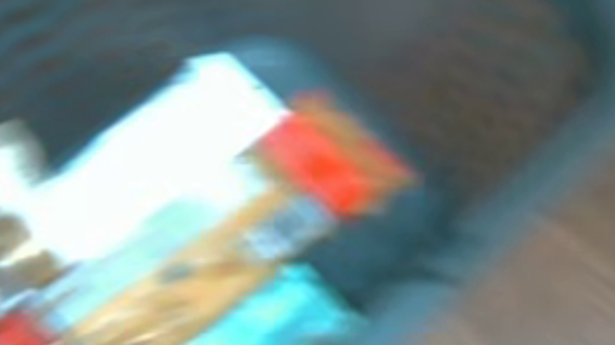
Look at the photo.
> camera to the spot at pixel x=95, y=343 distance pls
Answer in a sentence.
From the lens, the spot at pixel x=95, y=343 is about 48.7 cm away.
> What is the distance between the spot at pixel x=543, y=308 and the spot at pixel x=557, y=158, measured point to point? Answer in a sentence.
The 3D distance between the spot at pixel x=543, y=308 and the spot at pixel x=557, y=158 comes to 28.5 cm.
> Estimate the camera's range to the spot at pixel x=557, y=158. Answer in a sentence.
The range from the camera to the spot at pixel x=557, y=158 is 30.1 cm.
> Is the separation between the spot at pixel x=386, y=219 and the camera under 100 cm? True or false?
True.
